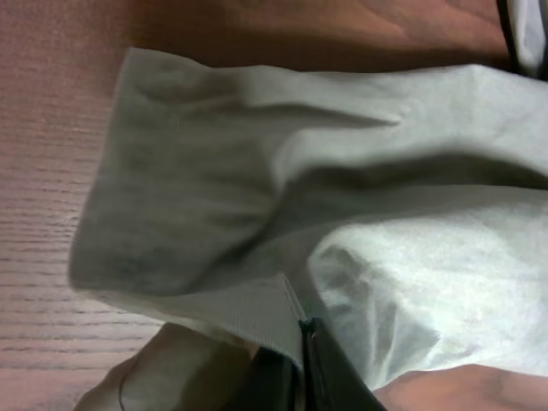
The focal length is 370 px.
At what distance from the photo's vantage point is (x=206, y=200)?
0.597 feet

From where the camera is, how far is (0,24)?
0.485 feet

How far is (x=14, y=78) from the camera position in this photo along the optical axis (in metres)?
0.153

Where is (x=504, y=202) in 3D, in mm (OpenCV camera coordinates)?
(129, -2, 197)

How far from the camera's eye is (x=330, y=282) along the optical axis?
19.4cm

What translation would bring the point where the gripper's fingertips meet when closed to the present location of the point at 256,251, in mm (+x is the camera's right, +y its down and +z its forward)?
(-15, -10, 97)

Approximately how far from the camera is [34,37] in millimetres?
151

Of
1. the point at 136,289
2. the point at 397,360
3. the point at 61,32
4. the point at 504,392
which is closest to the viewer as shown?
the point at 61,32

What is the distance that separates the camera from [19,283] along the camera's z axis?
0.568 feet

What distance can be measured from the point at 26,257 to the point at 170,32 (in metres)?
0.117

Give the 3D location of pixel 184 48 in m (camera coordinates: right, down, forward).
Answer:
(-0.038, -0.068, 0.163)

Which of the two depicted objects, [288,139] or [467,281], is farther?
[467,281]

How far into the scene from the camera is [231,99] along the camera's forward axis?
0.170 meters

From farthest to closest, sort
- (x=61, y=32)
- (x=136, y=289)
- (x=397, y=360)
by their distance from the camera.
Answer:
(x=397, y=360), (x=136, y=289), (x=61, y=32)

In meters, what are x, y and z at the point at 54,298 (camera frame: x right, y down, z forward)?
(-0.101, 0.043, 0.178)

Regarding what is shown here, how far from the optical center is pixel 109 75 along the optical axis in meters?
0.159

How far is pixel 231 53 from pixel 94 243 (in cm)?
10.7

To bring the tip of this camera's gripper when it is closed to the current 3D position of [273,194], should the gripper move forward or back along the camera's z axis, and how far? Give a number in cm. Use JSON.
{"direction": "forward", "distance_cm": 9.2}

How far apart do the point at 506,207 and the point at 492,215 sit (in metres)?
0.010

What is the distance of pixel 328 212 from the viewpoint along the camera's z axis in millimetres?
193

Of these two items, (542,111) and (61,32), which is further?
(542,111)

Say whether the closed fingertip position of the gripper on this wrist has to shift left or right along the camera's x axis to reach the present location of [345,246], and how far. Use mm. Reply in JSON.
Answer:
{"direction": "right", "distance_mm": 31}

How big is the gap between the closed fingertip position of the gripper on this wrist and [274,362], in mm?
28

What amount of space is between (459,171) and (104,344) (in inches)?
8.30

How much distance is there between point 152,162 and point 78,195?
0.035 m

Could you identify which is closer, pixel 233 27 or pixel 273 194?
pixel 233 27

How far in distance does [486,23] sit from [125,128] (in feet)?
0.625
